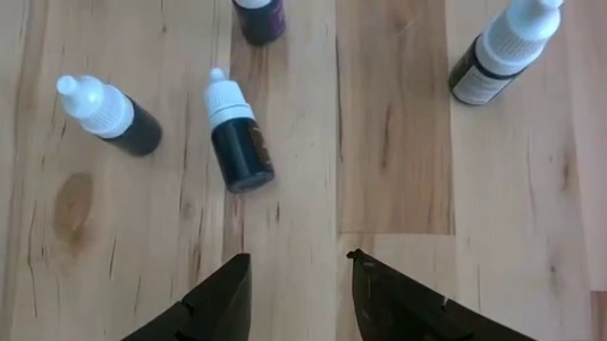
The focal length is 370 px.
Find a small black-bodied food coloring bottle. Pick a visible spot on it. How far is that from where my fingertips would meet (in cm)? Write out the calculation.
Where the fingertips would meet: pixel (306, 267), depth ≈ 10.9 cm
Small black-bodied food coloring bottle: pixel (111, 117), depth ≈ 12.2 cm
Forward = object depth - fingertip depth = 12.2 - 10.9 = 1.3 cm
Right of the fingertips ≈ -6.4 cm
Down from the fingertips ≈ -4.8 cm
Straight-line distance = √(forward² + right² + down²) = √(1.3² + (-6.4)² + (-4.8)²) = 8.1 cm
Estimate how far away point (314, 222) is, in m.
0.142
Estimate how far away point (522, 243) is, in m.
0.132
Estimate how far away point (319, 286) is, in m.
0.139
